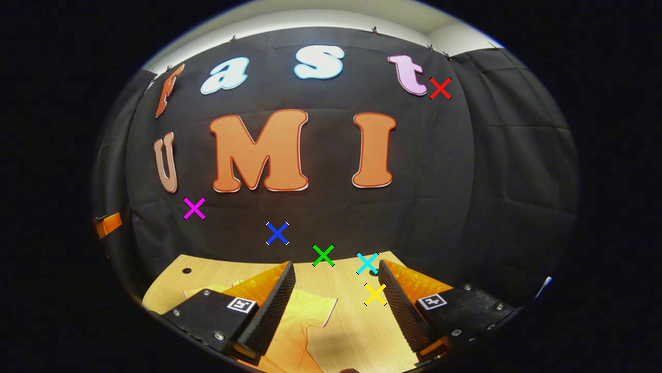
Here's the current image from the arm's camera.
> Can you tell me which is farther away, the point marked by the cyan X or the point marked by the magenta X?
the point marked by the cyan X
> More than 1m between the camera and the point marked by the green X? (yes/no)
no
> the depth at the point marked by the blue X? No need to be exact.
0.59m
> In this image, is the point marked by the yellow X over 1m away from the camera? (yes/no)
no
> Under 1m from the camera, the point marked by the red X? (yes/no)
yes
